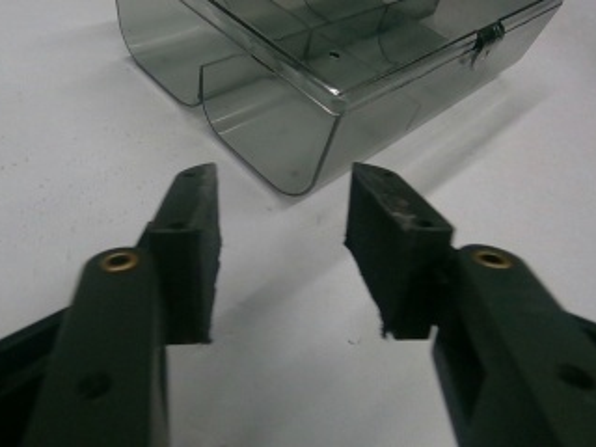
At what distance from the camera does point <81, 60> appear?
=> I'd say 17.5 centimeters.
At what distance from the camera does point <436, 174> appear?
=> I'd say 18.3 centimeters.
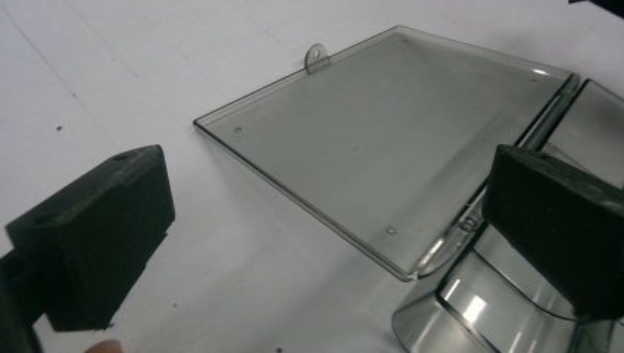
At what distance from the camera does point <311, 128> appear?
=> I'd say 17.8 centimeters.
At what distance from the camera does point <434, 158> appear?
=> I'd say 18.6 centimeters.
